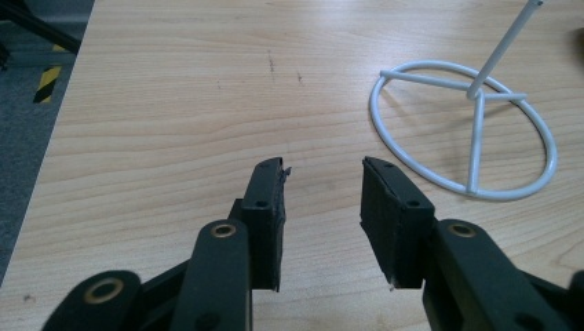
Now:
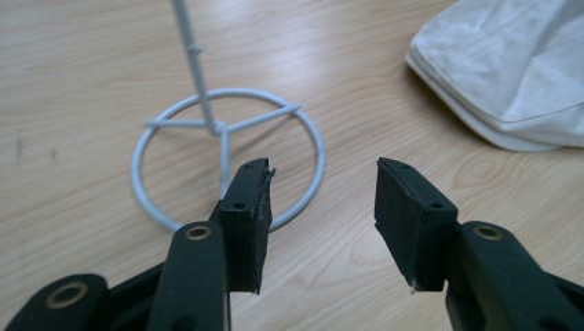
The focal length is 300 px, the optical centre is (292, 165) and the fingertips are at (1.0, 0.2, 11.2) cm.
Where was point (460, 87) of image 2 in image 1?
out of view
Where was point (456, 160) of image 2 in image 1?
out of view
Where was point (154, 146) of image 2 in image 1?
[387, 95]
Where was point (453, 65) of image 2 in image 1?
out of view
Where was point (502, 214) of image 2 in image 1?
out of view
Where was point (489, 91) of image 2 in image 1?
out of view
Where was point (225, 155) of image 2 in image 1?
[481, 117]
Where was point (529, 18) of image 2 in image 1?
out of view
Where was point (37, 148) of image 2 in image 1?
[285, 69]
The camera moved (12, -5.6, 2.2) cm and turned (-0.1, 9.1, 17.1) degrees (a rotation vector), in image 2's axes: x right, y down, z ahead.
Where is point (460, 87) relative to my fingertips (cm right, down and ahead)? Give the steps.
Match in image 1: out of view, so can't triangulate
Depth by eye ≈ 22.9 cm
Right of the camera ≈ 13.0 cm
Down from the camera ≈ -6.0 cm
Offset = (right, down, depth) - fingertips = (13.0, -6.0, 22.9) - (1.0, 0.2, 11.2) = (12.0, -6.2, 11.7) cm
Would closing now pinch that exact spot? no
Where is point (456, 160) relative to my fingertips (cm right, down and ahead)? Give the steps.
Match in image 1: out of view, so can't triangulate
Depth by eye ≈ 22.9 cm
Right of the camera = (x - centre x) * depth / focal length = (456 - 292) * 22.9 / 300 = 12.5 cm
Down from the camera = (y - centre y) * depth / focal length = (160 - 165) * 22.9 / 300 = -0.4 cm
Offset = (right, down, depth) - fingertips = (12.5, -0.4, 22.9) - (1.0, 0.2, 11.2) = (11.5, -0.6, 11.7) cm
Would closing now pinch that exact spot? no
